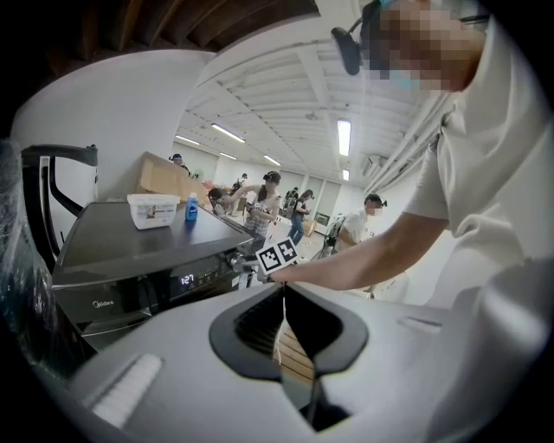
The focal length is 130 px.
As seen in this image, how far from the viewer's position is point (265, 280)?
326 millimetres

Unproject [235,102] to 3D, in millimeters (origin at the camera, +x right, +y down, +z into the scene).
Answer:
(-883, -2384, 2074)

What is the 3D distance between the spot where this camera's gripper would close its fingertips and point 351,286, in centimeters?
26.7

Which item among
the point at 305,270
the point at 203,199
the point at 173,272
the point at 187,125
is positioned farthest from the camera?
the point at 187,125

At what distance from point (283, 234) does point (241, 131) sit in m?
3.390

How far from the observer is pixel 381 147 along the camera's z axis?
210.3 cm

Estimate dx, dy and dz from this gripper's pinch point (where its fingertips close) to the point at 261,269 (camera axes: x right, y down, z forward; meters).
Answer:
(-0.053, 0.079, 0.216)

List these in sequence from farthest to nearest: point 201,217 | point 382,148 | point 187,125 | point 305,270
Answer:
point 187,125, point 382,148, point 201,217, point 305,270

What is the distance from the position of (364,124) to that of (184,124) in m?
5.339

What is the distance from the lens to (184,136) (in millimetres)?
4164

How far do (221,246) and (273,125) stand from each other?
339.5 centimetres

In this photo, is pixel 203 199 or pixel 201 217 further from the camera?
pixel 203 199

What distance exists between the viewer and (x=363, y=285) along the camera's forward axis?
27.2cm

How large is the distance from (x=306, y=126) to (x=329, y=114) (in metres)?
0.939

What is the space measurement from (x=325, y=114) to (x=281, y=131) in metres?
1.664

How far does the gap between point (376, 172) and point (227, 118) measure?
4.257 m

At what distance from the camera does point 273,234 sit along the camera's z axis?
12.157 ft

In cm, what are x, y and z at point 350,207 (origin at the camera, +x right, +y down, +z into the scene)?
(250.1, -40.8, 426.4)

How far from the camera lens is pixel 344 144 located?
2056mm

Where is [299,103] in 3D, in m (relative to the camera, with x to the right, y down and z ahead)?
(0.352, -1.956, 1.769)

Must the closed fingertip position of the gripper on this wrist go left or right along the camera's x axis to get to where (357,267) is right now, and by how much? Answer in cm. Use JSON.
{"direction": "right", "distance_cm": 17.6}

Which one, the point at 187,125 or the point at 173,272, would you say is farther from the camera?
the point at 187,125

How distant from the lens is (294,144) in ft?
11.925

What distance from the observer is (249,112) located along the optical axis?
92.92 inches

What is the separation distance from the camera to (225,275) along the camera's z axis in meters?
0.395

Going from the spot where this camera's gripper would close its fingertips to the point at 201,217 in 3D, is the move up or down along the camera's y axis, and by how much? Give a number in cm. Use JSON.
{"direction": "up", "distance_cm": 5.9}

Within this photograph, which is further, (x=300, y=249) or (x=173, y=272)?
(x=300, y=249)
